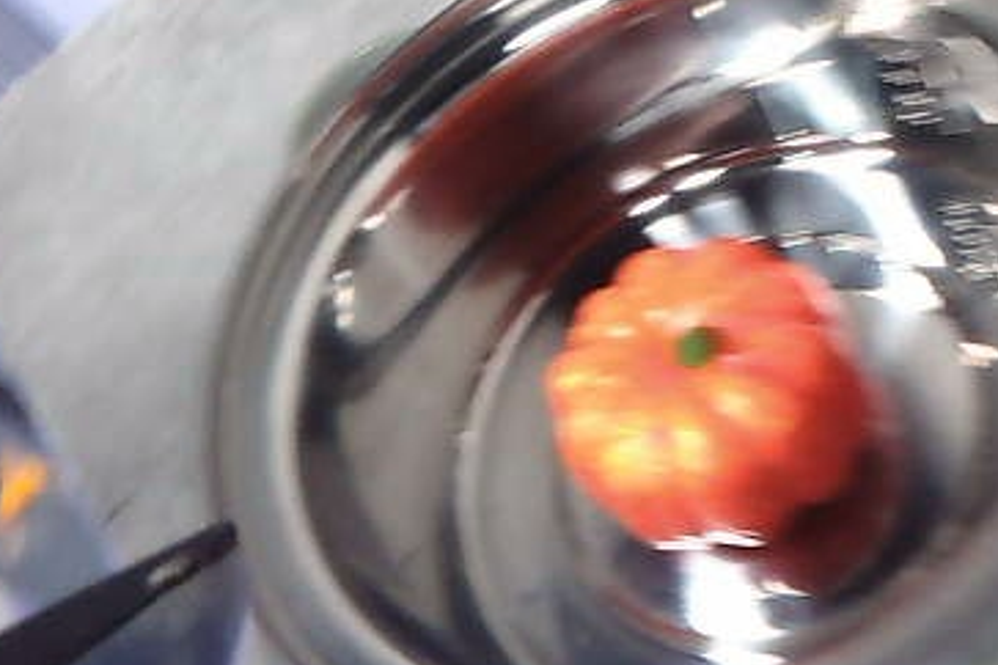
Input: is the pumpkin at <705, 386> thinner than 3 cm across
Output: no
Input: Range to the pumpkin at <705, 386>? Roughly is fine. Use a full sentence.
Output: By my estimate, the pumpkin at <705, 386> is 30 cm from the camera.
